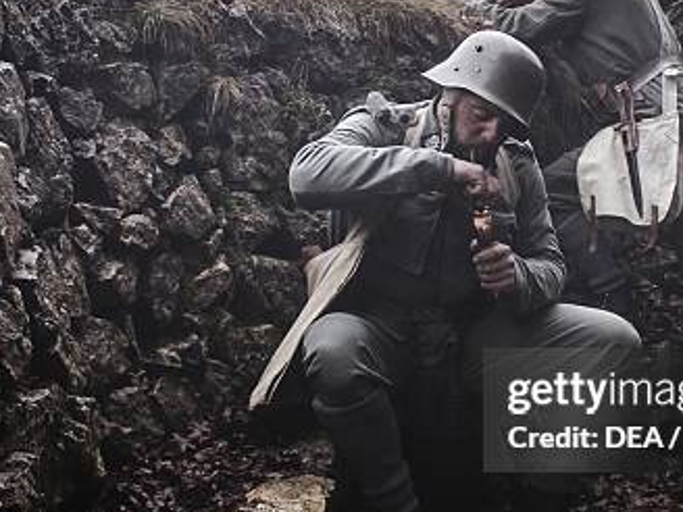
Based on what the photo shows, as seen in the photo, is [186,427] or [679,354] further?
[679,354]

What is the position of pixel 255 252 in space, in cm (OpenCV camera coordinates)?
(-50, -2, 584)

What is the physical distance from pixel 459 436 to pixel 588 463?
0.64 meters

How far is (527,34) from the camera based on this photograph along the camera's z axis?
585 centimetres

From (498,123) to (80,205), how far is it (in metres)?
2.19

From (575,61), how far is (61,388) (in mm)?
3567

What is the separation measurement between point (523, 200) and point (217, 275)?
1.71 meters

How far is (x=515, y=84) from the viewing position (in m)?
4.99

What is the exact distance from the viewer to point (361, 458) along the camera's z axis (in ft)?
14.7

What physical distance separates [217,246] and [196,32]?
54.3 inches

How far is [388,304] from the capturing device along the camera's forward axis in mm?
4907

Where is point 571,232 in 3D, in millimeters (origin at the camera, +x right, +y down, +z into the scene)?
(1364, -142, 5909)

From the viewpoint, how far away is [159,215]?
5.50 meters

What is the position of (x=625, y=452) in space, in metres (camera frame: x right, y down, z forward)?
(1.49, 1.03, 5.20)

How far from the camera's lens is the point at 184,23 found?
19.8 ft

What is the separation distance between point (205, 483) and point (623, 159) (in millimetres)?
2917

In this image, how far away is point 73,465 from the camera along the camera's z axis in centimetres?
437

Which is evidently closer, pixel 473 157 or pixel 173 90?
pixel 473 157

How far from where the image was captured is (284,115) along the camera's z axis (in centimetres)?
628

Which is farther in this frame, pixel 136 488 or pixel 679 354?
pixel 679 354

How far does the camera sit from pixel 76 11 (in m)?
5.76
